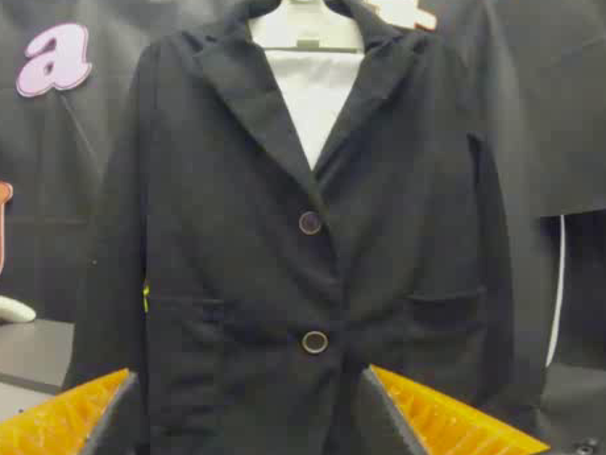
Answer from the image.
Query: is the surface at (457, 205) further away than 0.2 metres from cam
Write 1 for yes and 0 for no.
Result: 1
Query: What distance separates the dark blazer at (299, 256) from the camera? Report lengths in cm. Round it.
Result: 39
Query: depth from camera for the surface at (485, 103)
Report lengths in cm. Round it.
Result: 101
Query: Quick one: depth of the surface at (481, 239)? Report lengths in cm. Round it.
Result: 44
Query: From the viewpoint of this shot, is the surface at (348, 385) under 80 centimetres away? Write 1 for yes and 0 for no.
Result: 1
